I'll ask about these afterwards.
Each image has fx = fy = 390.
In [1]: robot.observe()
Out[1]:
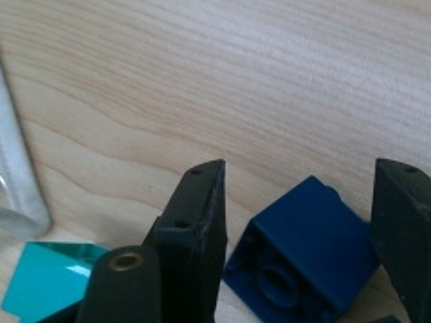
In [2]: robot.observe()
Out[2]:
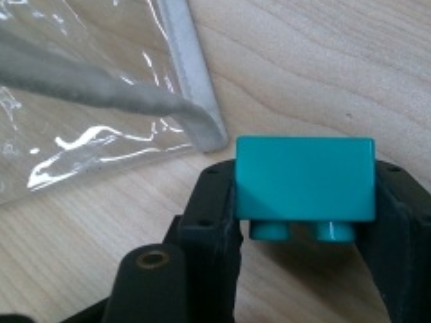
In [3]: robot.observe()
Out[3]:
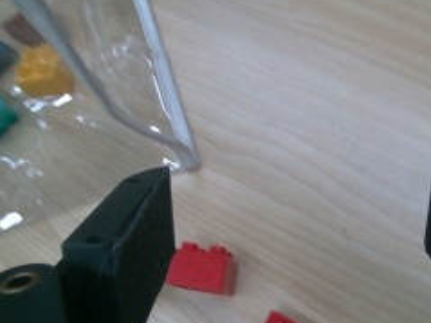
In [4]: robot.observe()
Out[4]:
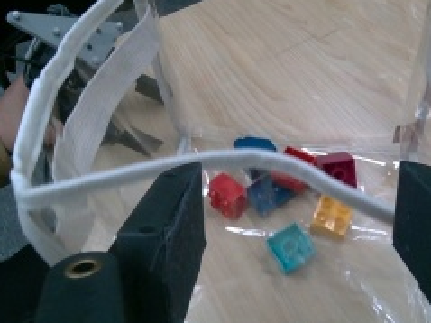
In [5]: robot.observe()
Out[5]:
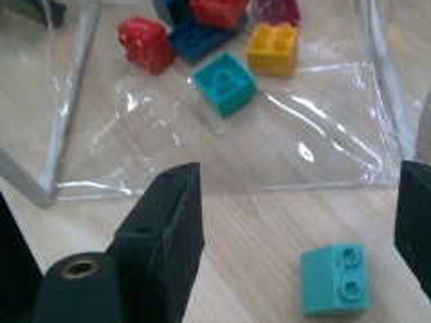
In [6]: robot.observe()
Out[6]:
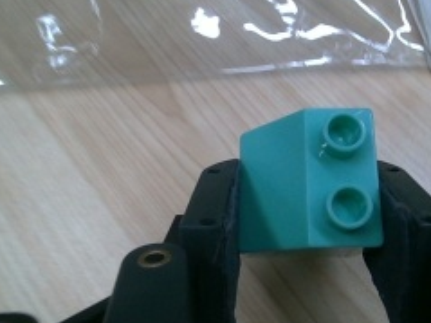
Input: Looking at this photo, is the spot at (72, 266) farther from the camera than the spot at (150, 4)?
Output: nope
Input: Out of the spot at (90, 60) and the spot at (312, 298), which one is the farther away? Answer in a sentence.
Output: Between the spot at (312, 298) and the spot at (90, 60), the one that lies farther from the camera is the spot at (90, 60).
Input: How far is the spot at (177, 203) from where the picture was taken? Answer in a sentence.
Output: The photo places the spot at (177, 203) at a depth of 13.3 centimeters.
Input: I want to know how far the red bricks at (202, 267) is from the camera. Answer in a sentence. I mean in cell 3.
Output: The estimated depth of the red bricks at (202, 267) from the camera is 20.5 centimeters.
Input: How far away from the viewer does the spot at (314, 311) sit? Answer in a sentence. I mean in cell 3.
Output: The distance from the camera to the spot at (314, 311) is 21.1 centimeters.
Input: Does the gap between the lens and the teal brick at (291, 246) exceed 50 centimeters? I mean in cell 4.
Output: nope
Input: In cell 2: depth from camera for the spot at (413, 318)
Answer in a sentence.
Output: The camera sees the spot at (413, 318) at a depth of 6.9 centimeters.
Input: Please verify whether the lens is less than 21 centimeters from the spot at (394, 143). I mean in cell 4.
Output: nope
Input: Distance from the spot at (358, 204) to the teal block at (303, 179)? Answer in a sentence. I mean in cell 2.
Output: The direct distance between the teal block at (303, 179) and the spot at (358, 204) works out to 1.3 centimeters.
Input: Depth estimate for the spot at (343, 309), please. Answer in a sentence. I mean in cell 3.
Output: The spot at (343, 309) is at a depth of 20.7 centimeters.
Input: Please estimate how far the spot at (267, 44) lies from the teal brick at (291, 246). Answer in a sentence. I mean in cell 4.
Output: Going straight from the spot at (267, 44) to the teal brick at (291, 246) covers 27.3 centimeters.
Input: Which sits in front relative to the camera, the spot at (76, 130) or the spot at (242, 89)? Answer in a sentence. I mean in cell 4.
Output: In the depth comparison of the spot at (76, 130) and the spot at (242, 89), the closer one is the spot at (76, 130).
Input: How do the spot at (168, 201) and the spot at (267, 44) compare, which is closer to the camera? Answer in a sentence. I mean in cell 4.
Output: Between the spot at (267, 44) and the spot at (168, 201), the nearer to the camera turns out to be the spot at (168, 201).
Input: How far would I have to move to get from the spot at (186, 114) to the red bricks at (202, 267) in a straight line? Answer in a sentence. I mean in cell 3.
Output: As the crow flies, the spot at (186, 114) to the red bricks at (202, 267) is 11.7 centimeters.
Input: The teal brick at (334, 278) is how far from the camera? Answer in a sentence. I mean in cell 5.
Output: Relative to the camera, the teal brick at (334, 278) sits at a depth of 18.3 centimeters.
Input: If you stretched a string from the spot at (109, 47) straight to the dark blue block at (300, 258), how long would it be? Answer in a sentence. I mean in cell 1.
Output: As the crow flies, the spot at (109, 47) to the dark blue block at (300, 258) is 11.2 centimeters.
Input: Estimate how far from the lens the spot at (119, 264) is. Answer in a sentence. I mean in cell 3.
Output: Measured from the camera, the spot at (119, 264) is 7.1 centimeters away.
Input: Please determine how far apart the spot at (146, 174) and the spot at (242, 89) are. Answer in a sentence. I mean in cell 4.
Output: The real-world distance between the spot at (146, 174) and the spot at (242, 89) is approximately 31.4 centimeters.
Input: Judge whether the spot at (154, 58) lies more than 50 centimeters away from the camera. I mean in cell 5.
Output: nope
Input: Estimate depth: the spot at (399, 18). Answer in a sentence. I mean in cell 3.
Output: Along the camera's viewing axis, the spot at (399, 18) is 26.8 centimeters out.
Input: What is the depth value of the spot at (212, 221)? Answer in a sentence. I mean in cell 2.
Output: The photo places the spot at (212, 221) at a depth of 7.3 centimeters.
